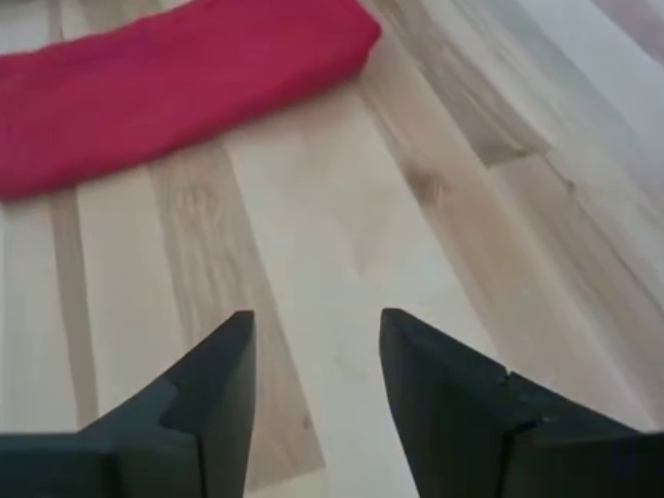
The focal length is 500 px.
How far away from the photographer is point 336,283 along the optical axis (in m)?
0.243

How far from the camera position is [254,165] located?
278 millimetres

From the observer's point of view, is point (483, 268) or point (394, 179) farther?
point (394, 179)

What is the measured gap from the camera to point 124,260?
9.72 inches

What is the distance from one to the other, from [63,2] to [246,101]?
203mm

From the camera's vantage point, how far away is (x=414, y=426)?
0.089 m

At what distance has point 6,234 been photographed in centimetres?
25.3

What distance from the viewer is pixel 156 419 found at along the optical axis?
0.059 metres

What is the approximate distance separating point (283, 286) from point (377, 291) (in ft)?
0.149

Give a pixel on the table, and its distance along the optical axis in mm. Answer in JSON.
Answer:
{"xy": [286, 271], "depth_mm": 246}

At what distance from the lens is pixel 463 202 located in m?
0.267

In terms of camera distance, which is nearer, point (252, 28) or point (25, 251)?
point (25, 251)

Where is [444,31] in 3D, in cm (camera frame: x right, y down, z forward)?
(7.3, -14.4, 33.5)

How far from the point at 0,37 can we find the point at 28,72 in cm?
8.2

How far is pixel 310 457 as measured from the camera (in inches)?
8.00

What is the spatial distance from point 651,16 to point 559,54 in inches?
2.82

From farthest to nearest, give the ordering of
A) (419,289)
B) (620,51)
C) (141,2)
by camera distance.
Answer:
(141,2) > (620,51) > (419,289)

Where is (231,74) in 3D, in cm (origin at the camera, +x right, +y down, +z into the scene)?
(-6.1, -10.5, 29.0)
